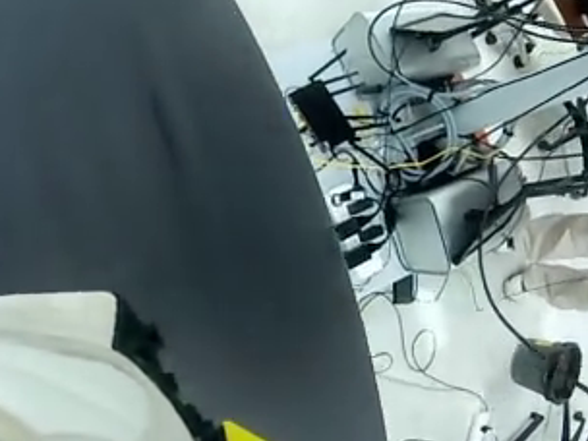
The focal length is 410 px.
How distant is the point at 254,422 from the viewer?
42.2 centimetres

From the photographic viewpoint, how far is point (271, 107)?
0.46 metres

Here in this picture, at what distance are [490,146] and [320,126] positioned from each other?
537 mm

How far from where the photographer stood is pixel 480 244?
101.9cm

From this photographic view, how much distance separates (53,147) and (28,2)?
0.21 meters

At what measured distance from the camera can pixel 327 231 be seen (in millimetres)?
470

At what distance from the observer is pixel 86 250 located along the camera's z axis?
375 mm

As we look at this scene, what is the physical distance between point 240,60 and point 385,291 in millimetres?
1019

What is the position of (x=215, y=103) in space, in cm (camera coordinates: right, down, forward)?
(-8.1, -13.2, 43.7)

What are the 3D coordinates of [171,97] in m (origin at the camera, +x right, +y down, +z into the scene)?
(-0.127, -0.138, 0.420)

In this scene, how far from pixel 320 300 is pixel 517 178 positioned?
1.02 meters

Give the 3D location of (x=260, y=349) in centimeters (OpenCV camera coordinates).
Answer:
(-3.4, 14.0, 43.1)

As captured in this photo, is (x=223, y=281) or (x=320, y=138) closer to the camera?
(x=223, y=281)

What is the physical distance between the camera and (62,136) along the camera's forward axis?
376mm

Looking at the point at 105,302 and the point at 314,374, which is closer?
the point at 105,302

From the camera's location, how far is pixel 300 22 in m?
1.35

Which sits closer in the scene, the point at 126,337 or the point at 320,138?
the point at 126,337

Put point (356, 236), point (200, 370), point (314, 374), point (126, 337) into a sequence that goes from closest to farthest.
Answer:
1. point (126, 337)
2. point (200, 370)
3. point (314, 374)
4. point (356, 236)

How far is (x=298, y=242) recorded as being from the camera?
0.46 meters

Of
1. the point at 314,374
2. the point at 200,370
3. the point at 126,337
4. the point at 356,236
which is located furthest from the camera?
the point at 356,236

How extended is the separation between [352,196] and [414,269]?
1.017 ft

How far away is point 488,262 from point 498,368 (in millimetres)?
474

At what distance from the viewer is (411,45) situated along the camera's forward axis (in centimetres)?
112.0
